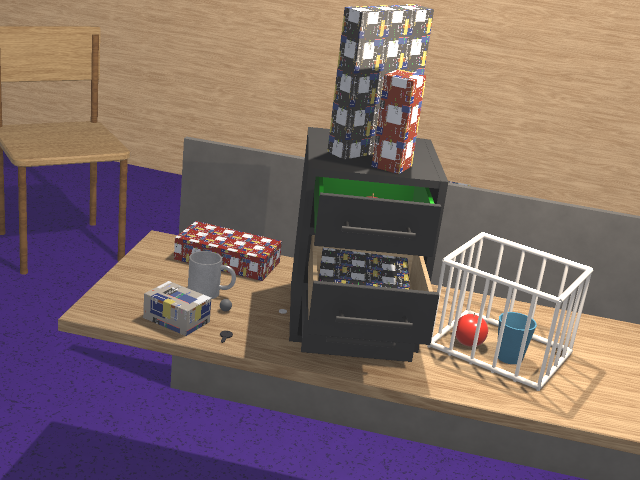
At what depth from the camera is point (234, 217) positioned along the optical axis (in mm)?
2620

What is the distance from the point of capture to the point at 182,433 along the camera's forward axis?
2.679 m

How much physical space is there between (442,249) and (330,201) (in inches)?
33.79

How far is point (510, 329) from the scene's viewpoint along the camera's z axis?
1.930 m

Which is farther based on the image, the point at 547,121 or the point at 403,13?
the point at 547,121

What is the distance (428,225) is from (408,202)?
61mm

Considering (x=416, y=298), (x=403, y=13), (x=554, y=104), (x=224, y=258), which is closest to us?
(x=416, y=298)

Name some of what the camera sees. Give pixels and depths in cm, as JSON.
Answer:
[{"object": "box", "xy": [177, 308], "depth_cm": 191.5}]

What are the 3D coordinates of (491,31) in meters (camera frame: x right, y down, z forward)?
(0.745, -0.906, 3.992)

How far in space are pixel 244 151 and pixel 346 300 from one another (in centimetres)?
96.8

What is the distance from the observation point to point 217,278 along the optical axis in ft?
6.828

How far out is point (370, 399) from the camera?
2.748m

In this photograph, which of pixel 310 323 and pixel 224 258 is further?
pixel 224 258

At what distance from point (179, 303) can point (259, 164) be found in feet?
2.346

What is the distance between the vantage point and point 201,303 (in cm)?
194.1

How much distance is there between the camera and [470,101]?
13.536 feet

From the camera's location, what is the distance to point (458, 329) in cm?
200.0

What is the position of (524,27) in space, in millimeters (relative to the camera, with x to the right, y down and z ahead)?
(879, -913, 3949)
